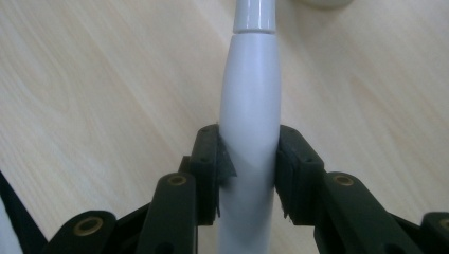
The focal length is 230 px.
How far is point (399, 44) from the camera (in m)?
0.185
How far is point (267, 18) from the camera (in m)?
0.082
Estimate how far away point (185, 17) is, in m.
0.180
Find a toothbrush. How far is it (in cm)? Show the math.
Location: (250, 110)
Opposite edges: (219, 125), (278, 128)
Apparent span = √((278 − 219)² + (128 − 125)²) = 59 px
Actual span ≈ 2.3 cm
Depth = focal length × actual span / apparent span = 230 × 2.3 / 59 = 9.0 cm
